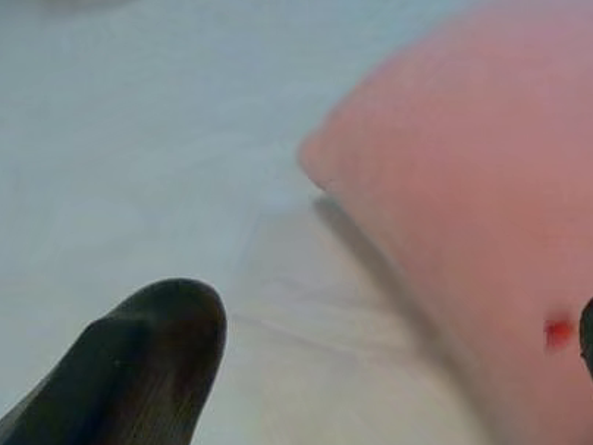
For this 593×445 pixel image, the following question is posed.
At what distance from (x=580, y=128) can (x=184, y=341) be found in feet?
0.468

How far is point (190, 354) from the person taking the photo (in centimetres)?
9.0

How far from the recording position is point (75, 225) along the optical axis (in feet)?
1.476

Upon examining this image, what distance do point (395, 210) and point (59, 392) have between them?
0.203 metres

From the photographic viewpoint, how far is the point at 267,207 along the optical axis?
0.412 metres

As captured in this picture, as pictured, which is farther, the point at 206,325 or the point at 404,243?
the point at 404,243

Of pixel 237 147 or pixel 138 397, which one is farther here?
pixel 237 147

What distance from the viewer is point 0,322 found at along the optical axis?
38.3 centimetres

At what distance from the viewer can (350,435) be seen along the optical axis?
10.43 inches

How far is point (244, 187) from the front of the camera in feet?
1.437

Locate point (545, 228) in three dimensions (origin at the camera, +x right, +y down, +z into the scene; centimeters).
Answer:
(7.1, 0.2, 16.6)

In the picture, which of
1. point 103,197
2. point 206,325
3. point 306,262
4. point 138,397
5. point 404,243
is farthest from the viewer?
point 103,197

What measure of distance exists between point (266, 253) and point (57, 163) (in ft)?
0.807

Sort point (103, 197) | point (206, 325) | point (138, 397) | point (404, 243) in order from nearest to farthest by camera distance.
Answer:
point (138, 397) → point (206, 325) → point (404, 243) → point (103, 197)

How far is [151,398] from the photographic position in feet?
0.246

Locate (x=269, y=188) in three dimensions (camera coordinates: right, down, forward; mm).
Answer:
(-18, -23, 429)

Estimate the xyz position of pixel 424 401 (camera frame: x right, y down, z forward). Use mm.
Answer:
(59, 82, 268)

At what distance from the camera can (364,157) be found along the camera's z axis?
278 millimetres

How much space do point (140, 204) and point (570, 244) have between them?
1.146ft

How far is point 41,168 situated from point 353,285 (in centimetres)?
32.2

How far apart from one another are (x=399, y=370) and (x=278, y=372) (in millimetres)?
61

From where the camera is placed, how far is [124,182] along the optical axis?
48.1cm

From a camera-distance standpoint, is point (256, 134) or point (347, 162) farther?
point (256, 134)
